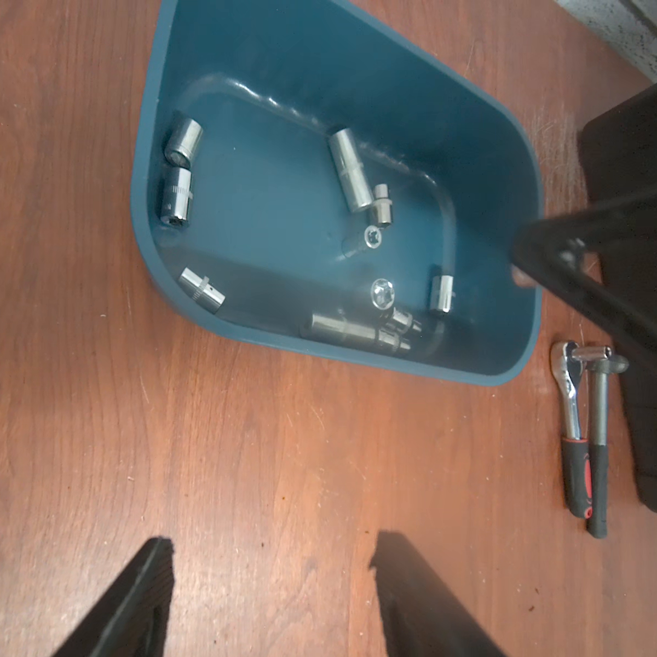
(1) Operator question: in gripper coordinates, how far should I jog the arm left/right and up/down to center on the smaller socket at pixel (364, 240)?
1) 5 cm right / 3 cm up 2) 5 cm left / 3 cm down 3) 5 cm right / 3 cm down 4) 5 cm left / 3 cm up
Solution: 1
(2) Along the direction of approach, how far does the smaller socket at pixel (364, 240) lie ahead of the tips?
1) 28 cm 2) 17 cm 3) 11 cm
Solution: 2
